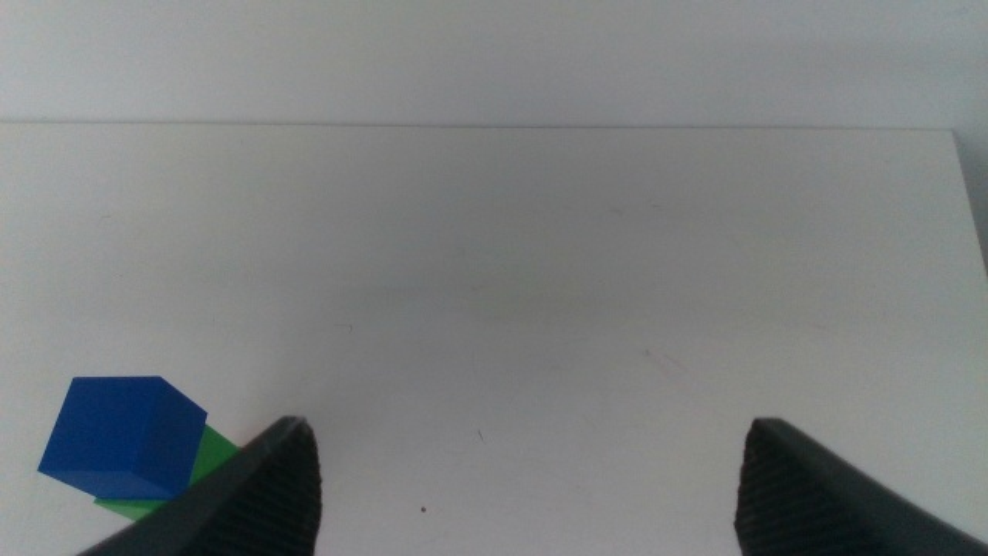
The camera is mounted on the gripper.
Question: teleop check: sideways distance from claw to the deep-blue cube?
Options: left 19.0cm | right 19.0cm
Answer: left 19.0cm

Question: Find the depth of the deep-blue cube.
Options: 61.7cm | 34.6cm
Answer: 34.6cm

